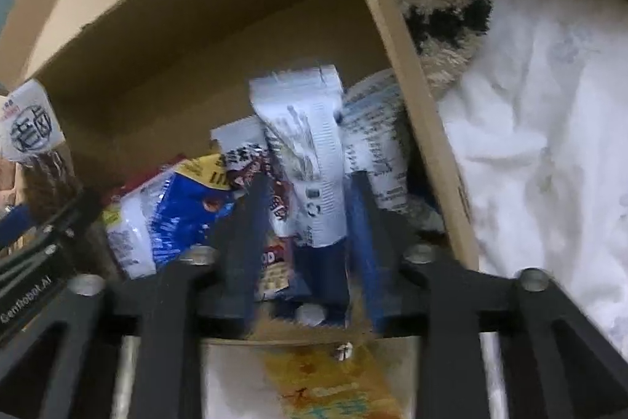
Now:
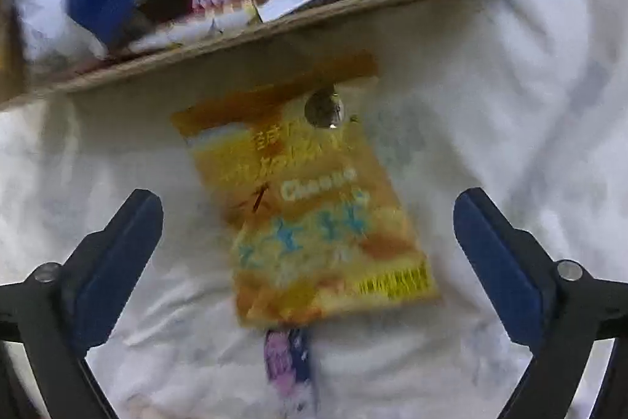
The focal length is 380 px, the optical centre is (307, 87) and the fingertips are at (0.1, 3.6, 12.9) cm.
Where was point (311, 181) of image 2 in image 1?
[331, 388]
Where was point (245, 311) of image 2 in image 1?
out of view
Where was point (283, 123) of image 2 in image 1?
[314, 354]
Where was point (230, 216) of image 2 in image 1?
[283, 399]
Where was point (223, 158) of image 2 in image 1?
[276, 366]
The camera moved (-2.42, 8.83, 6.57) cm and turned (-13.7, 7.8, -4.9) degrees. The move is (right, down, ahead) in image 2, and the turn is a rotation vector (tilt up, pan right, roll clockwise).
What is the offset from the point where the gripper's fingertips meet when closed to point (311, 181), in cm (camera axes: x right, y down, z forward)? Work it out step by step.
In image 1: (331, 388)
Lens distortion: too large to triangulate
Estimated depth ≈ 12.4 cm
Right of the camera = (x - centre x) * depth / focal length = (311 - 307) * 12.4 / 380 = 0.1 cm
Down from the camera = (y - centre y) * depth / focal length = (181 - 87) * 12.4 / 380 = 3.1 cm
From the fingertips = (right, down, depth) - fingertips = (0.1, 3.1, 12.4) - (0.1, 3.6, 12.9) = (0.0, -0.5, -0.5) cm
Is that point where the fingertips would close? yes
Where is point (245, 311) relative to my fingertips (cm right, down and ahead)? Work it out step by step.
In image 1: out of view, so can't triangulate
Estimated depth ≈ 13.8 cm
Right of the camera ≈ -2.6 cm
Down from the camera ≈ 9.4 cm
From the fingertips = (right, down, depth) - fingertips = (-2.6, 9.4, 13.8) - (0.1, 3.6, 12.9) = (-2.7, 5.8, 0.9) cm
Is that point where the fingertips would close? no
